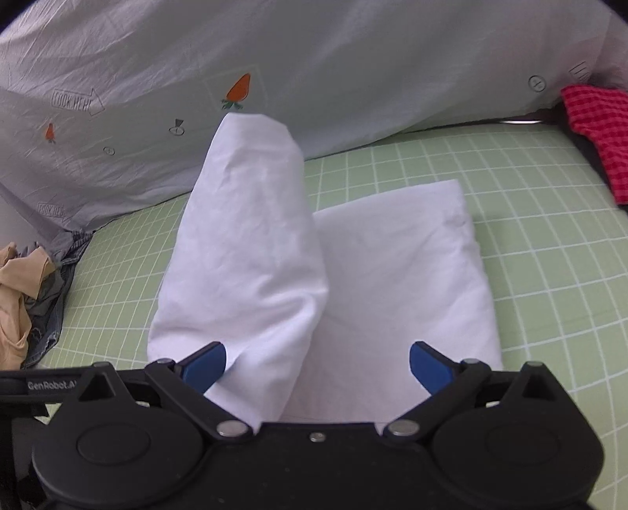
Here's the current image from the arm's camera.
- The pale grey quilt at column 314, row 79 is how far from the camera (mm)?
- About 326 mm
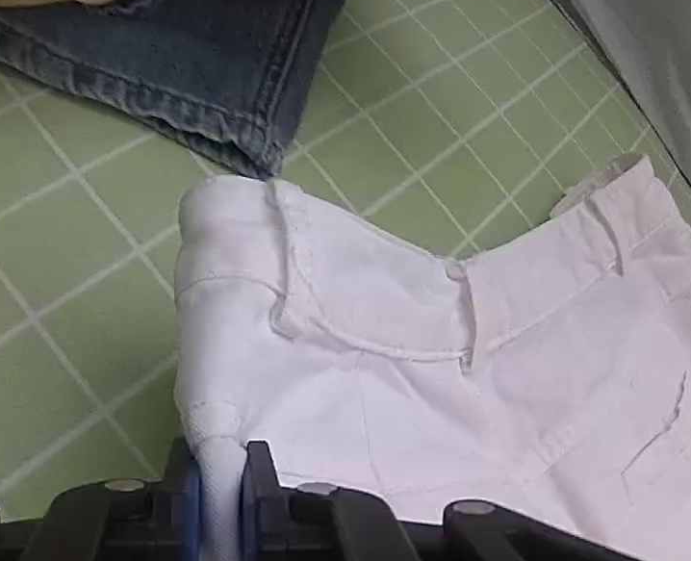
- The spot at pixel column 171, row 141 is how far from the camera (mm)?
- About 280 mm
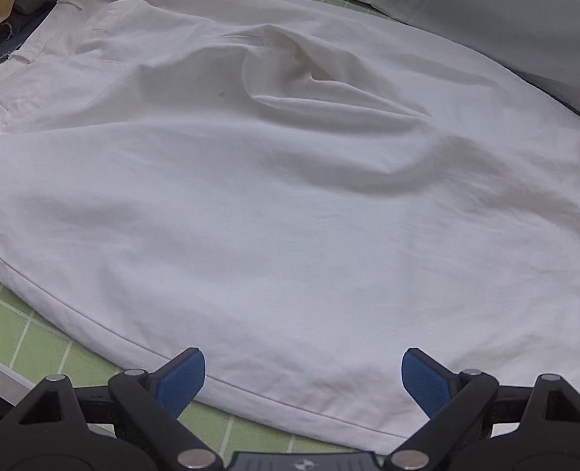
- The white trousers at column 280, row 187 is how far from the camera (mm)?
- About 257 mm
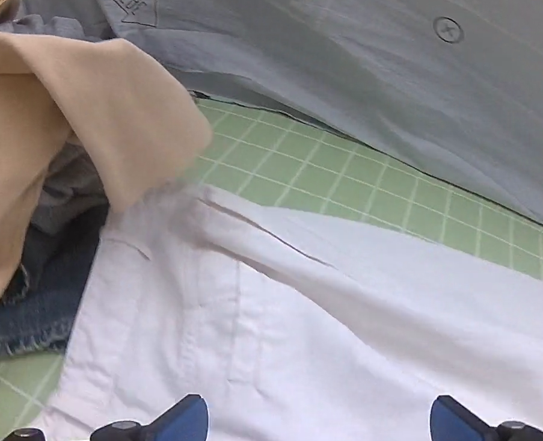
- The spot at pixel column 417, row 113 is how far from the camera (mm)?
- About 471 mm
